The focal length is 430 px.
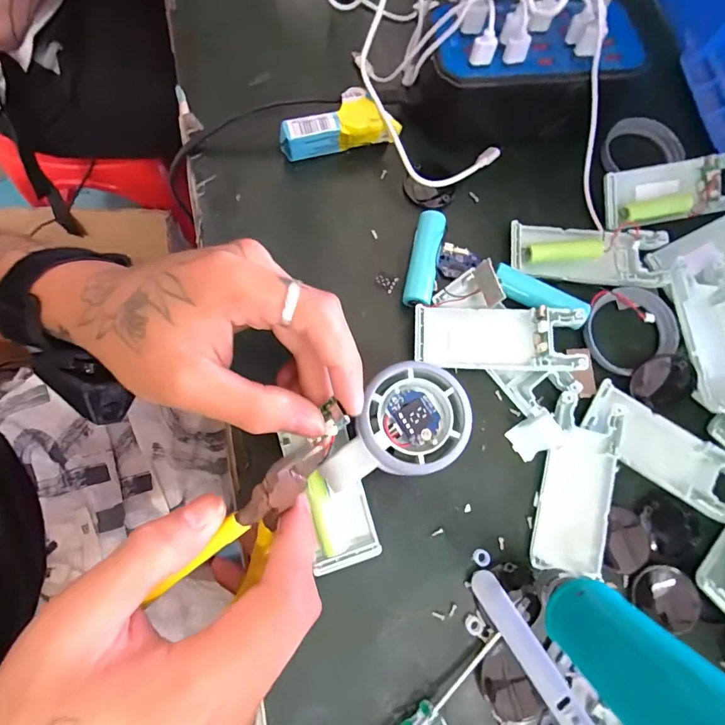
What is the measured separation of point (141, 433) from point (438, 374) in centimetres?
35.0

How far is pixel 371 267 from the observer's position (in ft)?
0.98

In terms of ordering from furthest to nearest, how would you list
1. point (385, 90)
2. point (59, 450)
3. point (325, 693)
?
1. point (59, 450)
2. point (385, 90)
3. point (325, 693)

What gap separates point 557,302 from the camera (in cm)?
28.2

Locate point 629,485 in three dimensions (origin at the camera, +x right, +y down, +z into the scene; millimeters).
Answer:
(168, 77, 272)

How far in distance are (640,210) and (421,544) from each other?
0.27m

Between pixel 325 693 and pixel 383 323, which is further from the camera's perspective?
pixel 383 323

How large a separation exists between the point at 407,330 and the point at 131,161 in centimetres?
62.4

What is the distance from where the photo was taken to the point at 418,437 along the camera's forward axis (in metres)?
0.23

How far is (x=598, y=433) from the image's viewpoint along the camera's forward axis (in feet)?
0.87

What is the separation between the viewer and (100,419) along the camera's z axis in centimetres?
25.5

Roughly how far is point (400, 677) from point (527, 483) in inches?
5.17

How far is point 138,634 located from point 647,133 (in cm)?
44.7

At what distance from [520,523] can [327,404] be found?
0.15 metres

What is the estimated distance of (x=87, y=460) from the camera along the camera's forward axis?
0.40 m

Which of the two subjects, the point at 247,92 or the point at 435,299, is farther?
the point at 247,92

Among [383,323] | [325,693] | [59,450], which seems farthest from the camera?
[59,450]

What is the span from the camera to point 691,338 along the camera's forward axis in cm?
27.7

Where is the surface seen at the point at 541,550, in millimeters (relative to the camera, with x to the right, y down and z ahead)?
(104, 109, 253)

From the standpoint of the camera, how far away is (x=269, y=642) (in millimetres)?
162

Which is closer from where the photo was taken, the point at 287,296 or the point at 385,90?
the point at 287,296

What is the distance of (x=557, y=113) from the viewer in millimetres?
310

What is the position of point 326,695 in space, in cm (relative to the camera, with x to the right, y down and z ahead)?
(-1.9, 18.0, 23.4)
